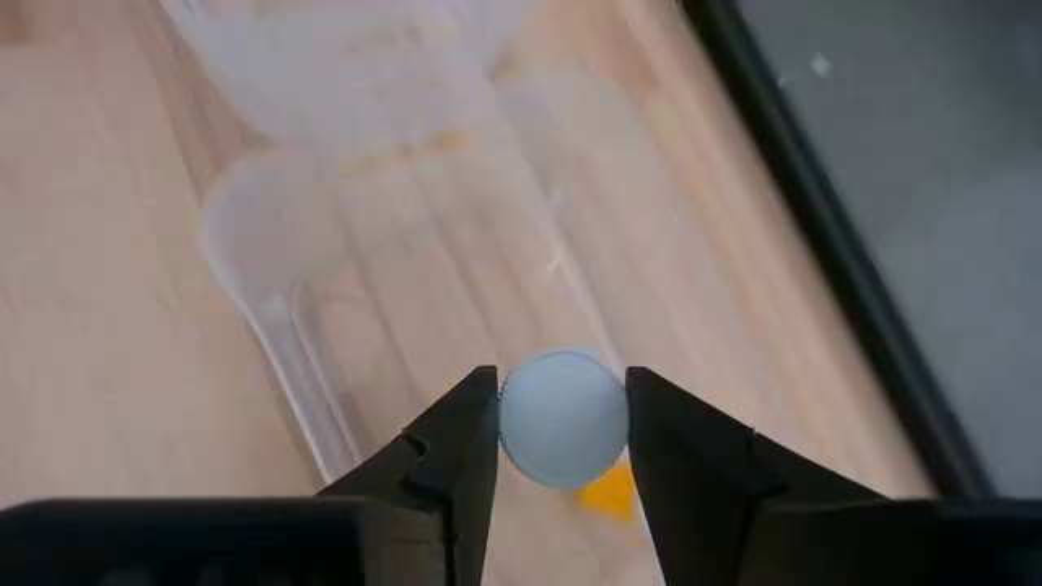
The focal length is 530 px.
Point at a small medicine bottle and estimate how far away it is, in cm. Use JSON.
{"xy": [564, 419], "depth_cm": 10.7}
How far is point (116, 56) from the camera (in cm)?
21.9
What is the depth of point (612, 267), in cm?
26.0
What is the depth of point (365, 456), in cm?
21.2
